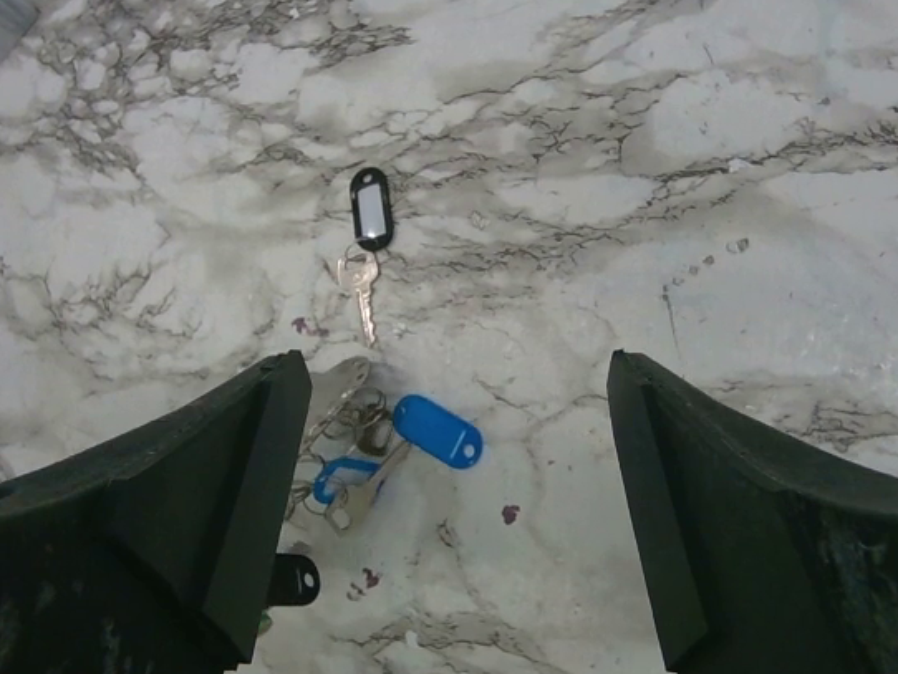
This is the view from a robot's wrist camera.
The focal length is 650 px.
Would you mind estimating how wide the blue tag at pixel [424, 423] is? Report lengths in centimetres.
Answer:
about 2.2 cm
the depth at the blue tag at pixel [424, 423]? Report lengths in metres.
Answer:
about 0.310 m
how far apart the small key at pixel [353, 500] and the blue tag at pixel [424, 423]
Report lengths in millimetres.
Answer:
about 53 mm
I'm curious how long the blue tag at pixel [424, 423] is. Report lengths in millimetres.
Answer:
about 46 mm
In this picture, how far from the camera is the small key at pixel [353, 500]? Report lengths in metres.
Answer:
about 0.315 m
